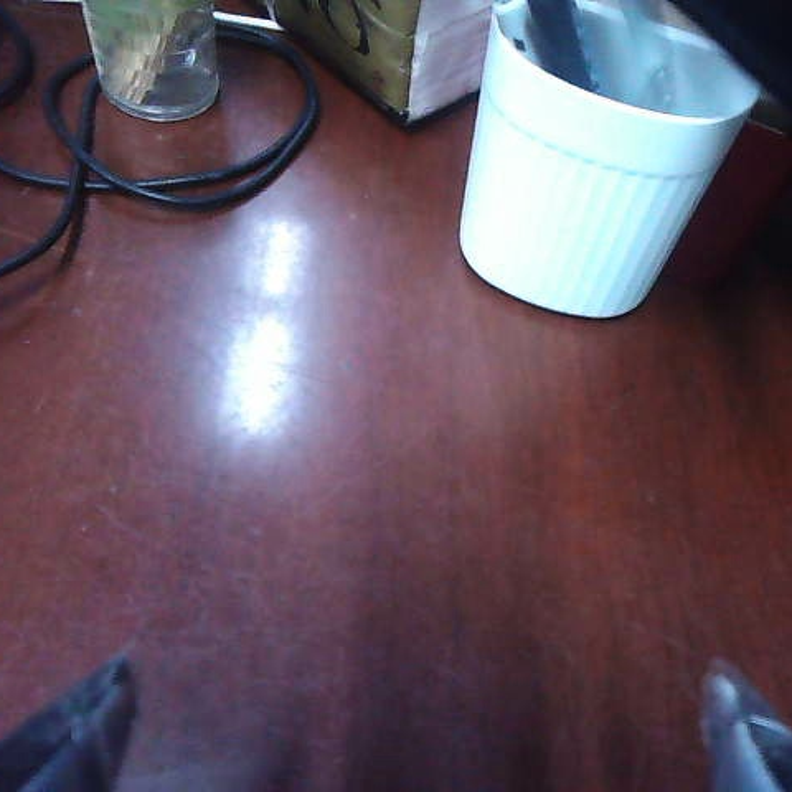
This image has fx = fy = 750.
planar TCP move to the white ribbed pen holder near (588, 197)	3.9 cm to the right / 1.7 cm up
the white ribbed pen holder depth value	25.1 cm
